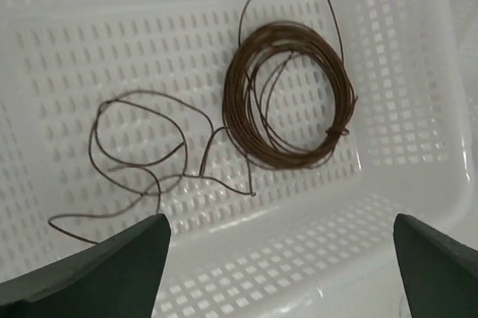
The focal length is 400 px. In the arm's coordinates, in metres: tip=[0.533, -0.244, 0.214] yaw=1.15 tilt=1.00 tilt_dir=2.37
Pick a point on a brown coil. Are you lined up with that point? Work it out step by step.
Brown coil: at (253, 136)
Where the gripper would land if it went straight down: (160, 208)
Error right in the image ≈ 0.073 m
Error up in the image ≈ 0.059 m
Image right, in the arm's axes = (cos(yaw), sin(yaw)) = (cos(1.15), sin(1.15)) = (0.408, 0.913)
Image up, in the arm's axes = (-sin(yaw), cos(yaw)) = (-0.913, 0.408)
Move = error right · image right + error up · image up = 0.073 · (0.408, 0.913) + 0.059 · (-0.913, 0.408) = (-0.024, 0.091) m
Target = tip + move = (0.533, -0.244) + (-0.024, 0.091) = (0.509, -0.153) m
Length of the move = √((-0.024)² + 0.091²) = 0.094 m
Lined up (within 0.02 m)? 0.094 ≥ 0.02, so no
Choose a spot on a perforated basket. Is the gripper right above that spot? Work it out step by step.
Perforated basket: at (76, 16)
Where the gripper would land if it went straight down: (160, 208)
Error right in the image ≈ -0.060 m
Error up in the image ≈ 0.137 m
Image right, in the arm's axes = (cos(yaw), sin(yaw)) = (cos(1.15), sin(1.15)) = (0.408, 0.913)
Image up, in the arm's axes = (-sin(yaw), cos(yaw)) = (-0.913, 0.408)
Move = error right · image right + error up · image up = -0.060 · (0.408, 0.913) + 0.137 · (-0.913, 0.408) = (-0.150, 0.001) m
Target = tip + move = (0.533, -0.244) + (-0.150, 0.001) = (0.383, -0.243) m
Length of the move = √((-0.150)² + 0.001²) = 0.150 m
Lined up (within 0.02 m)? 0.150 ≥ 0.02, so no
